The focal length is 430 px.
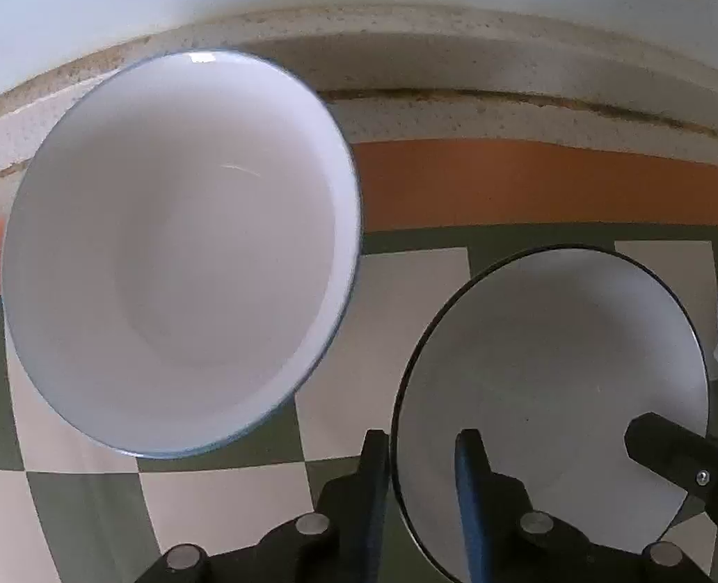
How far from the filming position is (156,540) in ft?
0.514

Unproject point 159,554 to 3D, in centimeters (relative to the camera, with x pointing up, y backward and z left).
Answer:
(-11.7, -15.6, 9.8)

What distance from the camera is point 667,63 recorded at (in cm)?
15.1

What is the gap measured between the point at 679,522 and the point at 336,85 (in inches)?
11.66

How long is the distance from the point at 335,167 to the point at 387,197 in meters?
0.064

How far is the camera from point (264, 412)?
0.103m

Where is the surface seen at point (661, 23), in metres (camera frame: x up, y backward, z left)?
(0.126, -0.126, -0.127)

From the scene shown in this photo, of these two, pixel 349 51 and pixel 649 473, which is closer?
pixel 649 473

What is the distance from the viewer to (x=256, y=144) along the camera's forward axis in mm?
133

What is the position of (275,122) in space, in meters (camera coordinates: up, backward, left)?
(0.053, -0.126, 0.027)

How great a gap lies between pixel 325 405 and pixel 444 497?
2.49 inches

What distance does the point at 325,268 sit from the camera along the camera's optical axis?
11.8 cm

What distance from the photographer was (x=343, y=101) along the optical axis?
0.598ft

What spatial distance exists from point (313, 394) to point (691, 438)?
143 mm

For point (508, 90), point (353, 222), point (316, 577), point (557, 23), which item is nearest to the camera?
point (316, 577)

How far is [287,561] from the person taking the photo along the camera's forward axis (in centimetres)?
6.4

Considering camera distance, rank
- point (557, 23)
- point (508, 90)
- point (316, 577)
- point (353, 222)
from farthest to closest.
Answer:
point (508, 90) > point (557, 23) > point (353, 222) > point (316, 577)

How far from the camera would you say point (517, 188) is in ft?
0.598

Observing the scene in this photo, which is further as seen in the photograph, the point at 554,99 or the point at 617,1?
the point at 554,99

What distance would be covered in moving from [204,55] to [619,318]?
0.547ft

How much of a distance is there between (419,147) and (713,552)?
1.002 feet

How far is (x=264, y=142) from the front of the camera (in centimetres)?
13.1

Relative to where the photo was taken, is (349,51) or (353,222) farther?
(349,51)
